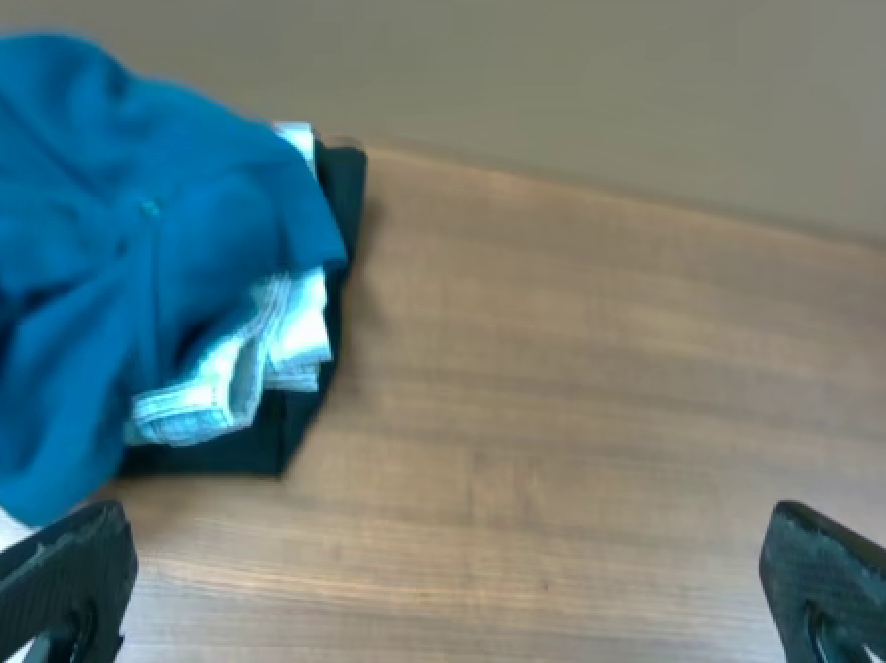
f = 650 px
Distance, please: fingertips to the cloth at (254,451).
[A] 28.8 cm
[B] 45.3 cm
A
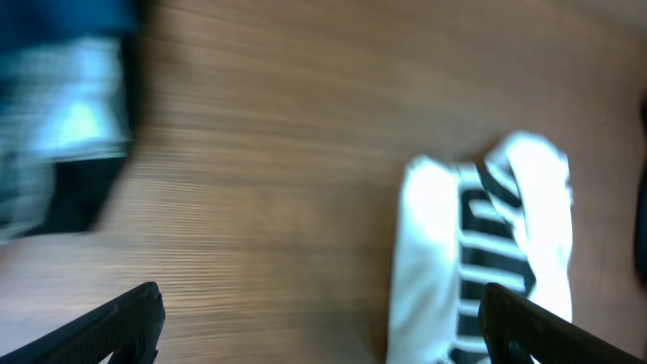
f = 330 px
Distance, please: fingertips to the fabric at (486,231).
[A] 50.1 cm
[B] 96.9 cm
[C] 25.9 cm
C
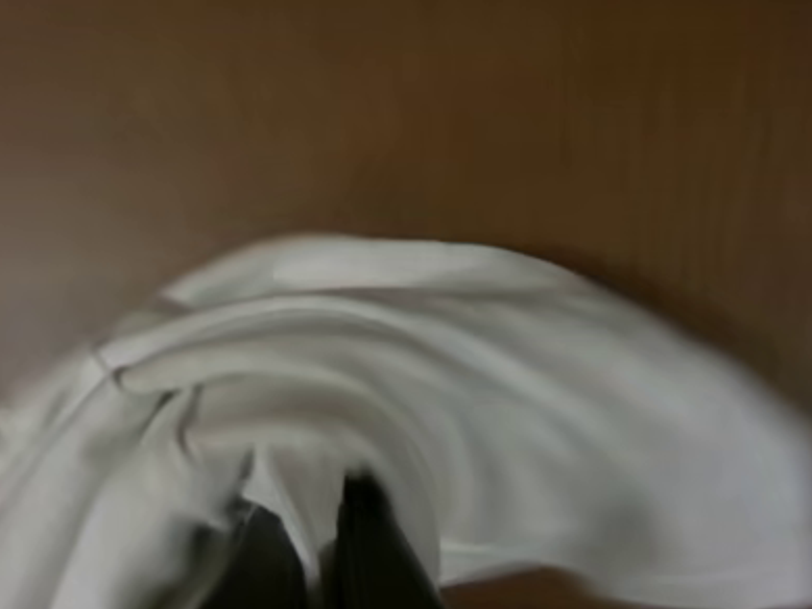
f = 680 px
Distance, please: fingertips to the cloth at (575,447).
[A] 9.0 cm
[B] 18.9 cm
A
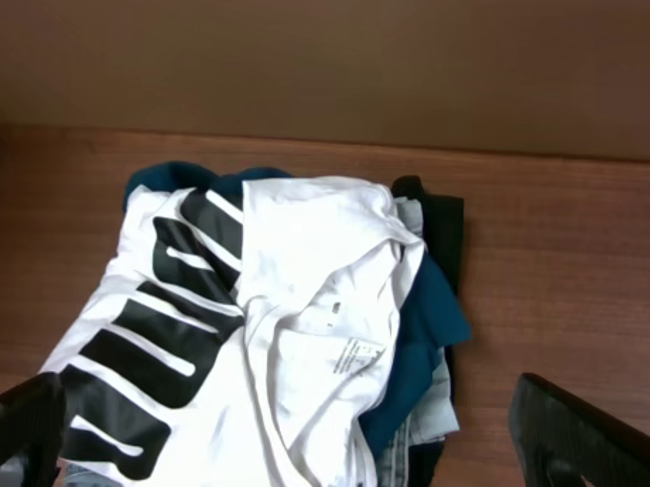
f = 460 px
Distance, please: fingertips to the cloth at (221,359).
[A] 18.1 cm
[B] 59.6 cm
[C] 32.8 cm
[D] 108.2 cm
A
